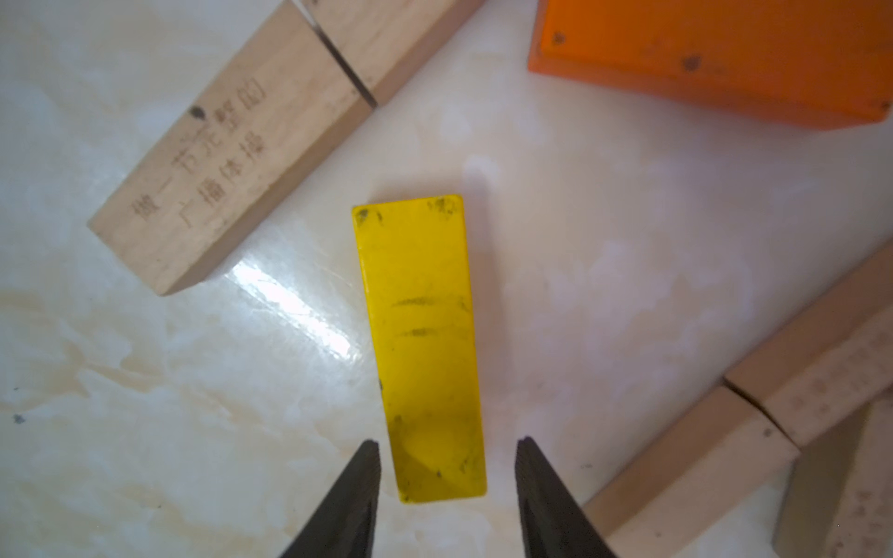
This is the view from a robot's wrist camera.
1. Which side of the fingers is the orange block at [715, 58] on, and how far over?
a) left: 6 centimetres
b) right: 6 centimetres
b)
2. What does the arm have to do, in the gripper's frame, to bring its fingertips to the yellow block at [426, 338]?
a) left: 1 centimetre, down: 4 centimetres and forward: 1 centimetre
b) left: 1 centimetre, up: 4 centimetres and forward: 1 centimetre
b)
3. On the wrist camera, does the arm need to shift up or down to be pointed dead at the orange block at [715, 58]?
a) down
b) up
b)
4. Question for the scene: gripper goes 6 centimetres ahead in its facing direction — is the orange block at [715, 58] still beyond it?
a) Yes
b) No
b)
